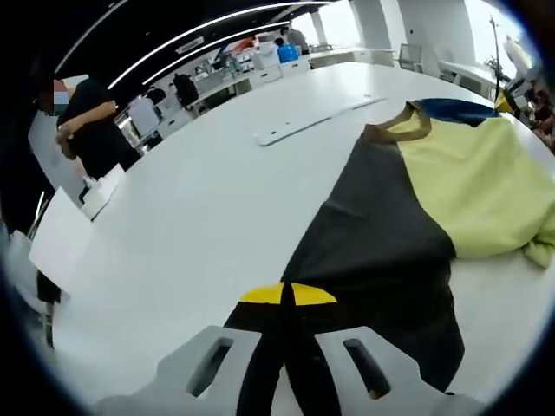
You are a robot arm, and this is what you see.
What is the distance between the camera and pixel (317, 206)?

about 16.5 cm

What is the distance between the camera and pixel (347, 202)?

about 14.8 cm

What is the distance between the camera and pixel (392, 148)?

about 17.9 cm

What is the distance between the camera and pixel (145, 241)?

about 21.4 cm

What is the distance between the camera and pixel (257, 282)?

about 13.2 cm

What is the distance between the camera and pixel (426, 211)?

about 11.8 cm

